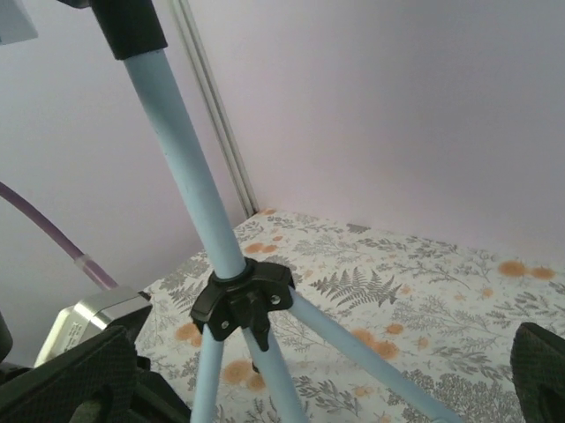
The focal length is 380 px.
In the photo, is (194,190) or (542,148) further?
(542,148)

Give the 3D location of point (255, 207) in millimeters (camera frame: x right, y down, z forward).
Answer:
(-69, -10, 1015)

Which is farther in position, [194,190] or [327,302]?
[327,302]

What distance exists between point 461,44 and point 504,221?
0.270 m

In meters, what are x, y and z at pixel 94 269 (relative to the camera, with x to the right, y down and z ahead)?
(-0.129, 0.040, 0.272)

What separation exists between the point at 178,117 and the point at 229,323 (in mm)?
121

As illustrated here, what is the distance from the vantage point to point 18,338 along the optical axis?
2.336 ft

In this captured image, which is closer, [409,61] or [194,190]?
[194,190]

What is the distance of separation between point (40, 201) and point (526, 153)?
31.08 inches

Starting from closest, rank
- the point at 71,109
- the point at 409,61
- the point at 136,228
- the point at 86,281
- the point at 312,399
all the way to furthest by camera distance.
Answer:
the point at 312,399, the point at 409,61, the point at 71,109, the point at 86,281, the point at 136,228

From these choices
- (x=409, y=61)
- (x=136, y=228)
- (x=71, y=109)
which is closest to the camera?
(x=409, y=61)

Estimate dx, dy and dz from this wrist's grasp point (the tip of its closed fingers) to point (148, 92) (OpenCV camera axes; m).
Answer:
(-0.072, -0.089, 0.085)

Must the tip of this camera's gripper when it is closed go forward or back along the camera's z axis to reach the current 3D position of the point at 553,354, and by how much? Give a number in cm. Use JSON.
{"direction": "back", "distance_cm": 2.2}

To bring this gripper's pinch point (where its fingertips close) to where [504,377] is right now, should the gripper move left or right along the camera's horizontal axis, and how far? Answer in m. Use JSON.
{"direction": "right", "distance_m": 0.239}

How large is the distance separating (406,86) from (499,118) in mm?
143

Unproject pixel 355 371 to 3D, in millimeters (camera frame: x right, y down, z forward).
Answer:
(93, 203, 471)

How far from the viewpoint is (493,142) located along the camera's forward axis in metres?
0.506

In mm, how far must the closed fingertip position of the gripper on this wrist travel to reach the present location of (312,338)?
474

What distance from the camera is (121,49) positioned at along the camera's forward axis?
173 millimetres

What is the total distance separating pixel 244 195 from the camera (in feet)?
3.276

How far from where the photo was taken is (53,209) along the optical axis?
0.721m

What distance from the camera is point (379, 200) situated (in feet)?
2.337

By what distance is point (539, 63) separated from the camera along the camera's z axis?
422mm

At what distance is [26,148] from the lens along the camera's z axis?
2.235 feet

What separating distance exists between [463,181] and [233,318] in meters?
0.474

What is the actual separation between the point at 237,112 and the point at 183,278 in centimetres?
38.7

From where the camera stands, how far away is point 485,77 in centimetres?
47.4
